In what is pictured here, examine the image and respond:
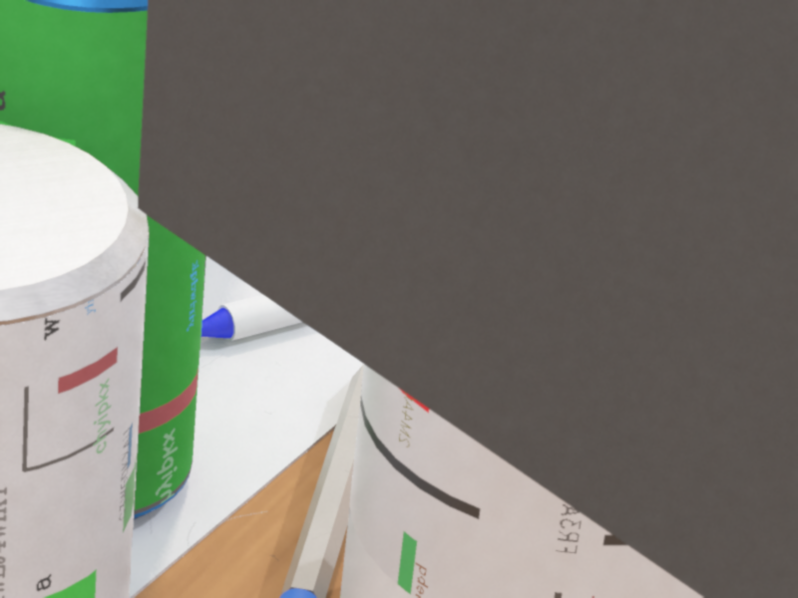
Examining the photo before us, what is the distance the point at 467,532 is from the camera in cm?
50.3

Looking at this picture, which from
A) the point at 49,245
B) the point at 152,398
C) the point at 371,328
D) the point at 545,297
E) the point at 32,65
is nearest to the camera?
the point at 545,297

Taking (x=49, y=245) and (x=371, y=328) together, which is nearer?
(x=371, y=328)

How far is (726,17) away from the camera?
1.027ft

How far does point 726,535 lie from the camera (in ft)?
1.110

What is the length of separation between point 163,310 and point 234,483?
0.206ft

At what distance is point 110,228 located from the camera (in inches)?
19.24

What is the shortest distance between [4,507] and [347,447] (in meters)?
0.143

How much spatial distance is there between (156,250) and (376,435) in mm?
72

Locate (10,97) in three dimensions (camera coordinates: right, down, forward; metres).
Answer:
(-0.079, -0.041, 0.538)

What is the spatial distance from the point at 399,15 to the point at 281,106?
0.106 ft

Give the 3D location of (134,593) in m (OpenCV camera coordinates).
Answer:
(-0.057, 0.064, 0.575)

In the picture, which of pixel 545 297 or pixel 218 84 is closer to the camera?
pixel 545 297

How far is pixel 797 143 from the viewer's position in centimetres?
31.0

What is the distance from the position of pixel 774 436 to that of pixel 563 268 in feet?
0.126

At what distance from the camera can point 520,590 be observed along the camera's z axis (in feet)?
1.654

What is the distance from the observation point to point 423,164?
36.3cm

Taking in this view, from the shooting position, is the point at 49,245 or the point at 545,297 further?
the point at 49,245

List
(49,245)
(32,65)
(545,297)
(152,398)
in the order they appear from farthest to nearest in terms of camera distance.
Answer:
(152,398), (32,65), (49,245), (545,297)

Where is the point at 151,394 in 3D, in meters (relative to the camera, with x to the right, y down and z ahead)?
(-0.054, 0.021, 0.577)

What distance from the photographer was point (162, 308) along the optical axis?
56.7cm

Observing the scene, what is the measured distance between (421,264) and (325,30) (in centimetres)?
3.5

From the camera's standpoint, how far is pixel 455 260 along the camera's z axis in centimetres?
36.4
